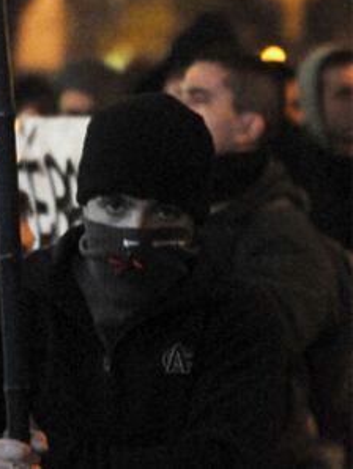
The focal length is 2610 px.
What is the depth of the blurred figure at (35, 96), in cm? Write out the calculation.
Edge pixels: (14, 93), (56, 93)
Actual size ~ 24.6 cm
Size in the image = 56 - 14 = 42 px
Distance = focal length * actual size / size in the image = 2610 * 24.6 / 42 = 1528.7 cm
